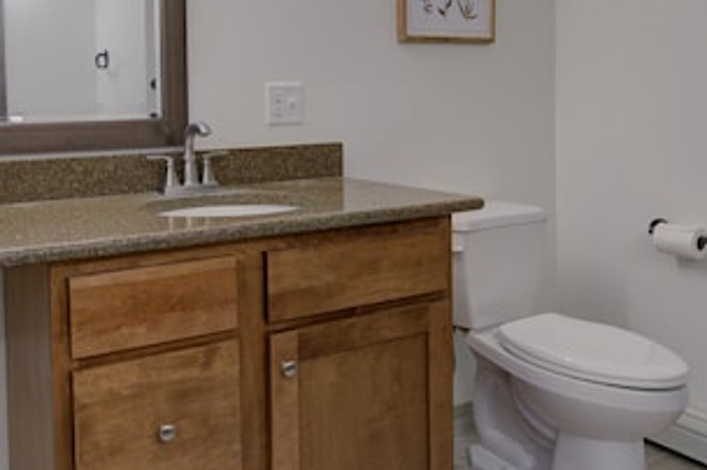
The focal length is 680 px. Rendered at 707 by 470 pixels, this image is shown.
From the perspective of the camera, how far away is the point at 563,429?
1.94 m

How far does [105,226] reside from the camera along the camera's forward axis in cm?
119

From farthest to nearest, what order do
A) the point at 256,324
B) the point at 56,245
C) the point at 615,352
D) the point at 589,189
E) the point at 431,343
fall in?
the point at 589,189, the point at 615,352, the point at 431,343, the point at 256,324, the point at 56,245

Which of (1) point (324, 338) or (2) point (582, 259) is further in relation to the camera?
(2) point (582, 259)

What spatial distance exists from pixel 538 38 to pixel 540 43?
20 mm

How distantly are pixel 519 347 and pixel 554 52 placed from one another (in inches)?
44.3

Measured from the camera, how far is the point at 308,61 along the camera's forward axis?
6.17 feet

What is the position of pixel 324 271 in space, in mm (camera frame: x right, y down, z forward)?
(-64, 66, 1370)

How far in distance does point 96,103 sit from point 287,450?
88cm

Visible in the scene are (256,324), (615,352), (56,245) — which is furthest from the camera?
(615,352)

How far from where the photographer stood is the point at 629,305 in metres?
2.47

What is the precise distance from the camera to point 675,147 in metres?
2.27

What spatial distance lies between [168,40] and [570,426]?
54.1 inches

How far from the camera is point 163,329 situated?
1173mm

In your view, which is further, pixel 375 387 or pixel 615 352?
pixel 615 352

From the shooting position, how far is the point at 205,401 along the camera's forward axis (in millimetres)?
1249

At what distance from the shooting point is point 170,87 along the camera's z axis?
1.63 meters

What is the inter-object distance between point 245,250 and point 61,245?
343 millimetres

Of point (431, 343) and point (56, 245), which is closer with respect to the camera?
point (56, 245)

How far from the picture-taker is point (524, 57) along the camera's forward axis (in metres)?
2.43

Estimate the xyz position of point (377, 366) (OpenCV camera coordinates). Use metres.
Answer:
(0.04, 0.26, 1.50)

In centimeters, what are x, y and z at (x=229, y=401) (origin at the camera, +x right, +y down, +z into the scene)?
(-23, 30, 128)

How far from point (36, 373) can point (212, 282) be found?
35cm
